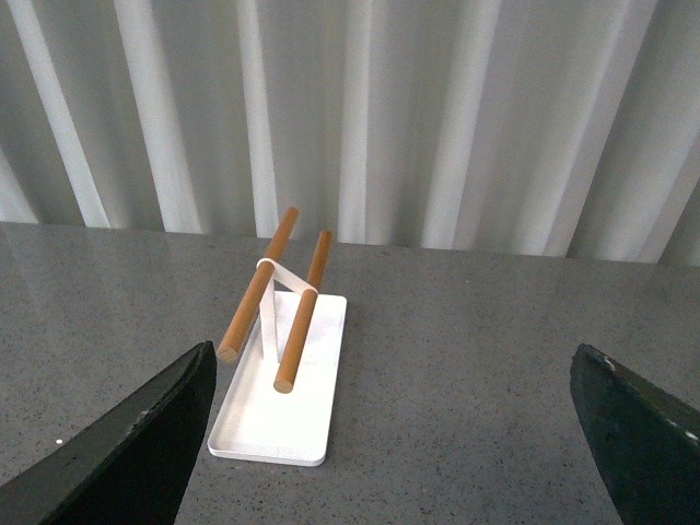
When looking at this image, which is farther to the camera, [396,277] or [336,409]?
[396,277]

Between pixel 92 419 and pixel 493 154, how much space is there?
0.601m

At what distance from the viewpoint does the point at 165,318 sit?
54.8 centimetres

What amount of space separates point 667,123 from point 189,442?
0.744 meters

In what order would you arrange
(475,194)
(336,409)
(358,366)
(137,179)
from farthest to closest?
(137,179)
(475,194)
(358,366)
(336,409)

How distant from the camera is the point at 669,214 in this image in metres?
0.671

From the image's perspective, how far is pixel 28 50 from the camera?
58.0cm

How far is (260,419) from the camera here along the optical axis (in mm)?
419

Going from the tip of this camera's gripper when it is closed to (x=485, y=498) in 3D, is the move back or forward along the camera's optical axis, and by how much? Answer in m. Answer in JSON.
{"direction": "forward", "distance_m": 0.260}

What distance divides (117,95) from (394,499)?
0.658 meters

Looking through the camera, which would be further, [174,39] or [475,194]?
[475,194]

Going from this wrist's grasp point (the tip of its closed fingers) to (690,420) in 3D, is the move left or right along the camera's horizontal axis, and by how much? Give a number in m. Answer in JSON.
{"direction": "right", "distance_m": 0.049}

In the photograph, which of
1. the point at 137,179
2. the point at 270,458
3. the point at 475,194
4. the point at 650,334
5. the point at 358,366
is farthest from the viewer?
the point at 137,179

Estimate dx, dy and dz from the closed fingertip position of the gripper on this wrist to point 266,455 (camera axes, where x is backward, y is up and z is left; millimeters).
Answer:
(-280, -143, 82)

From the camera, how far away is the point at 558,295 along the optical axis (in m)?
0.630

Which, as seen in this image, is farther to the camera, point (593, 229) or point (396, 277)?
point (593, 229)

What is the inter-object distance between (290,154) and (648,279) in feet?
1.937

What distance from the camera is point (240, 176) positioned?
0.705 meters

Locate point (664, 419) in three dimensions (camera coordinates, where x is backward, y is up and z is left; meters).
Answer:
(-0.073, -0.026, -0.053)

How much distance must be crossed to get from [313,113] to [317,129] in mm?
25

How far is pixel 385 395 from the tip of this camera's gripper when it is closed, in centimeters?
37.0

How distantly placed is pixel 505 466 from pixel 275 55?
0.545 meters

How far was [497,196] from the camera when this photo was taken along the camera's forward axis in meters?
0.693

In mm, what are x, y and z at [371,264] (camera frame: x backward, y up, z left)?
(-683, 7, -34)

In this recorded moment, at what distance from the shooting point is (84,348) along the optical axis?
49.6 cm

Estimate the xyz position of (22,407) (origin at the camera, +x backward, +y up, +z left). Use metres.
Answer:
(-0.422, -0.135, 0.319)

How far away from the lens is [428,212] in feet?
2.302
